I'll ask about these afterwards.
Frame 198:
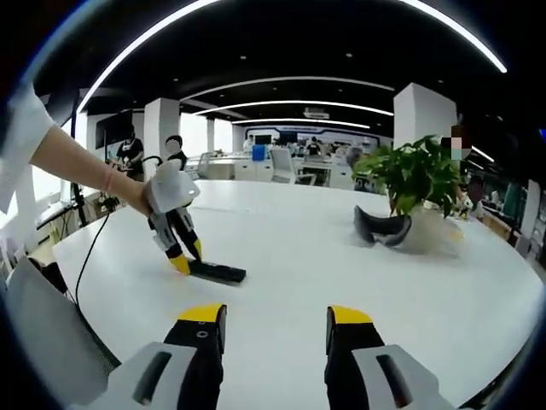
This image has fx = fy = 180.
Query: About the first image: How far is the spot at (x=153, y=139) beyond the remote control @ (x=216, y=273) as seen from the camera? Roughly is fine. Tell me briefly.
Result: by 2654 millimetres
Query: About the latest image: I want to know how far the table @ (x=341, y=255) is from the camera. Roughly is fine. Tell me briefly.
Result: 388 millimetres, roughly.
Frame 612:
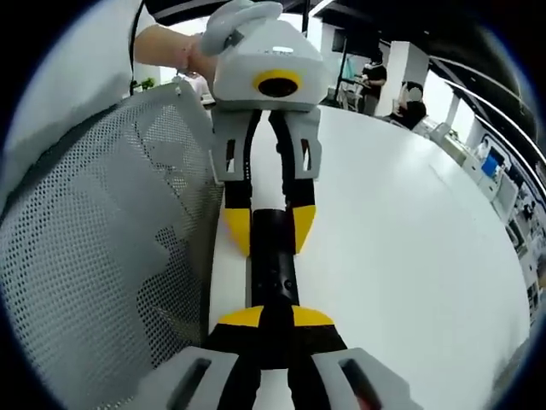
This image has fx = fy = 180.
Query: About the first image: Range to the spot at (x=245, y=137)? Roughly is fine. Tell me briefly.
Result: That's 5101 millimetres.
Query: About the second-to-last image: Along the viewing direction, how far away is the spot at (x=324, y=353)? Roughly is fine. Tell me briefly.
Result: The depth is 175 millimetres.
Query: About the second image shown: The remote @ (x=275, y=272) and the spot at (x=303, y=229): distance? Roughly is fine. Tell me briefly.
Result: About 46 millimetres, straight-line.
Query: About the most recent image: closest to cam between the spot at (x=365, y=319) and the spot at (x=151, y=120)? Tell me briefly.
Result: That's the spot at (x=365, y=319).
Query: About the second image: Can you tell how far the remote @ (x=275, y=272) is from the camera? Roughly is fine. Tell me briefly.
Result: Estimated at 144 millimetres.
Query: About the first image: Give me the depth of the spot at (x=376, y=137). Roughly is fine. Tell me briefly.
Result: The depth is 4326 millimetres.
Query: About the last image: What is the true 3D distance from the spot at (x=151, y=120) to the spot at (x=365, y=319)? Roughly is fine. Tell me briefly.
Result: Roughly 344 millimetres in a straight line.
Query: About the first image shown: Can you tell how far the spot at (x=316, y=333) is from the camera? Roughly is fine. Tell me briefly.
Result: Its depth is about 206 millimetres.
